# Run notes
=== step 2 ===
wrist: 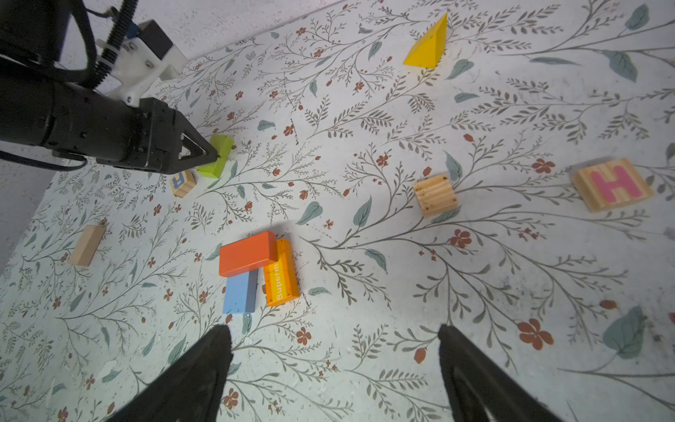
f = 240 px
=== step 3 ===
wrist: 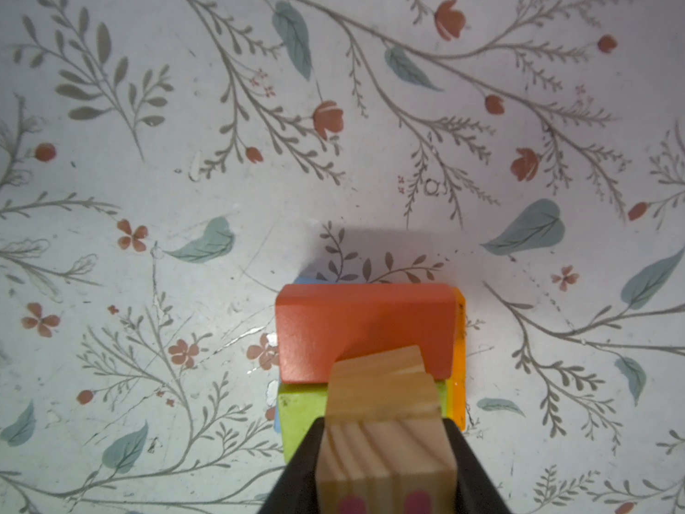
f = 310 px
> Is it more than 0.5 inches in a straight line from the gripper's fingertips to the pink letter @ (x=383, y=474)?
Yes.
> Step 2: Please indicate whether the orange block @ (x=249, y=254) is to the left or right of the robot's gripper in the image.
Left.
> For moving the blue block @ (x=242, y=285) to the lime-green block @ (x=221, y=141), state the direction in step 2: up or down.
Up.
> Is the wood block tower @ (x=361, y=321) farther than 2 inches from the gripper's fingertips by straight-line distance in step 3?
No.
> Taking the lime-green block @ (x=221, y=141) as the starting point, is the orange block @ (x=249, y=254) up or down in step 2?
Down.
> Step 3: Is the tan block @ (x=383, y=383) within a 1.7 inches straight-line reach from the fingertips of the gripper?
Yes.
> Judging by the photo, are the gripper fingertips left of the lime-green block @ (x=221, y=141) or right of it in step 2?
Right.
